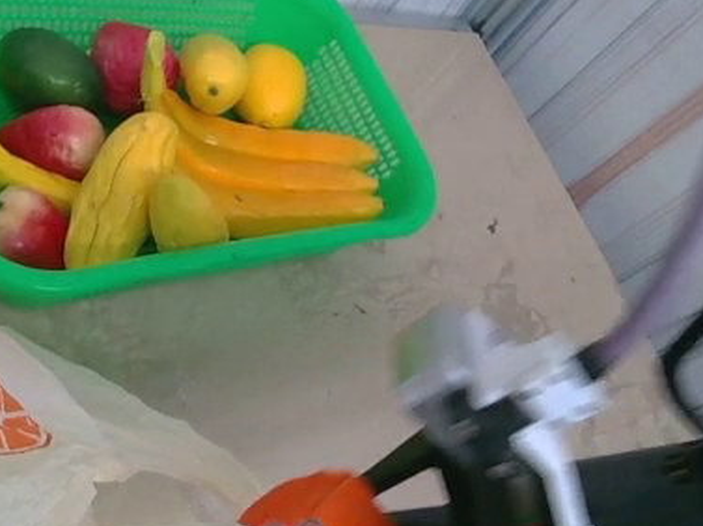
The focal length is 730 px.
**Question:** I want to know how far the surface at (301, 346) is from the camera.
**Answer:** 567 mm.

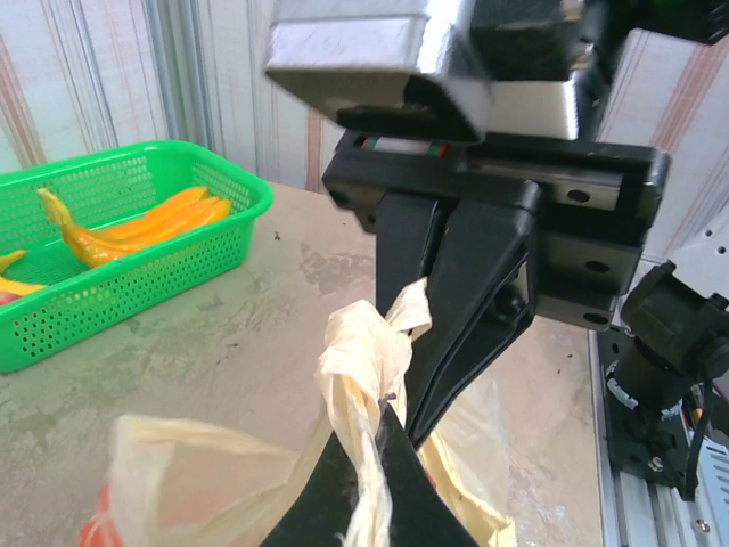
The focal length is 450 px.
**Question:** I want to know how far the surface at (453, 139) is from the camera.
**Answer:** 105 mm.

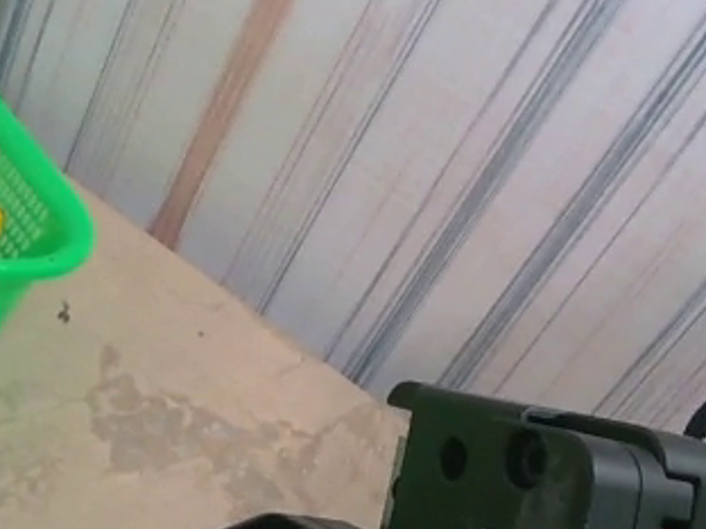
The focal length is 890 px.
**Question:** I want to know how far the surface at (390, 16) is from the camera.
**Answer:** 698 mm.

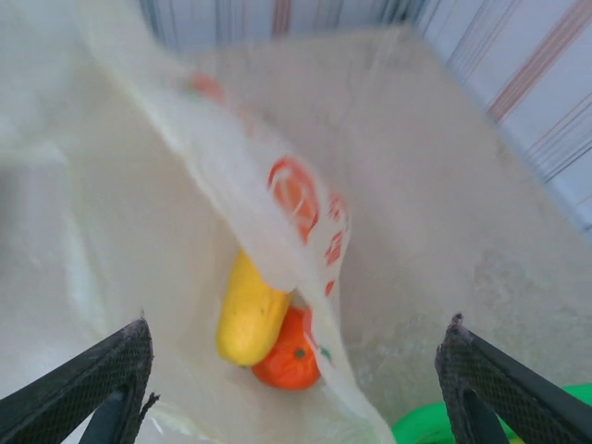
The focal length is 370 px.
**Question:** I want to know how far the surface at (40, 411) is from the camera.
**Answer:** 58 mm.

